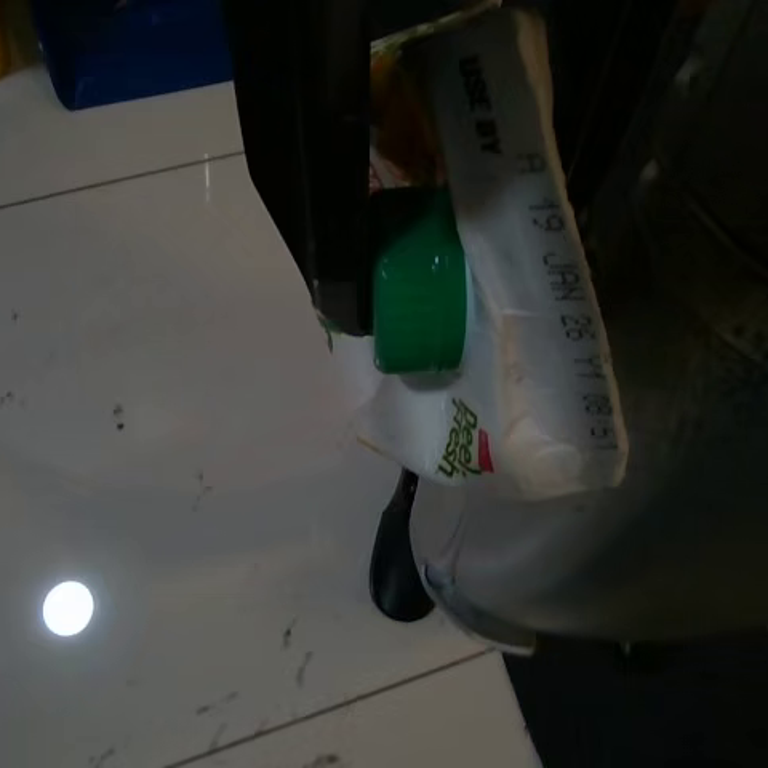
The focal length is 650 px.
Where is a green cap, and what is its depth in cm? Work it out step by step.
Pixel: (418, 296)
Edge pixels: (420, 215), (420, 372)
Size in pixels = 372 − 215 = 157 px
Actual size ≈ 2.1 cm
Depth = focal length × actual size ÷ size in pixels = 650 × 2.1 ÷ 157 = 8.7 cm
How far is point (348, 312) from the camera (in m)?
0.09
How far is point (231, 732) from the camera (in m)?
0.56
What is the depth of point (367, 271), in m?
0.09
